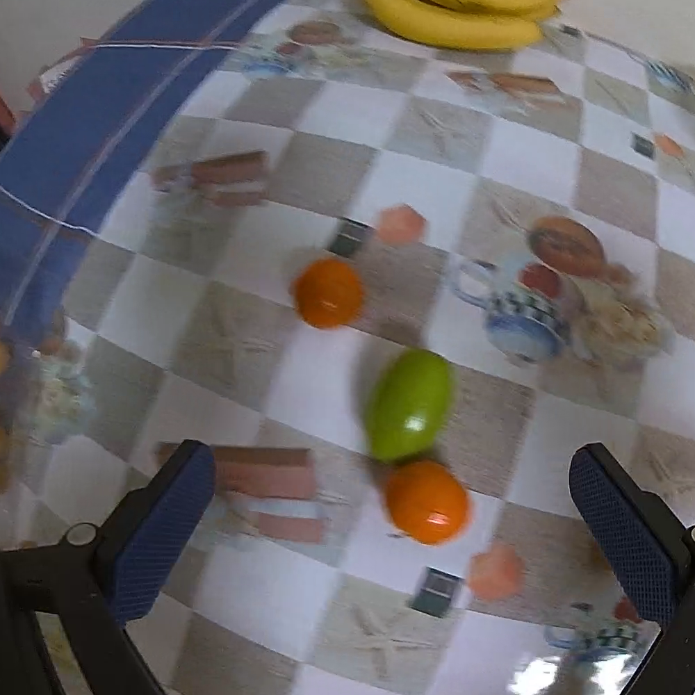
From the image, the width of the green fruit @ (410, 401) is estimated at 35 mm.
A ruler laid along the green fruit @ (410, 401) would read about 55 mm.
